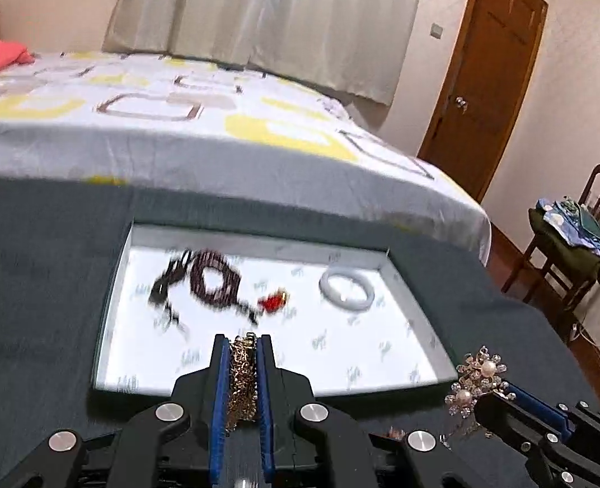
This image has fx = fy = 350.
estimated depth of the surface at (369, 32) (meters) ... 1.68
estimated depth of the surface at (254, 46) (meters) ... 1.64
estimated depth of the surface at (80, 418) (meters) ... 0.18
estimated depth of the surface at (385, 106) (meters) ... 2.02
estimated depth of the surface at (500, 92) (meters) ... 2.04
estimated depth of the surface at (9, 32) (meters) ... 1.18
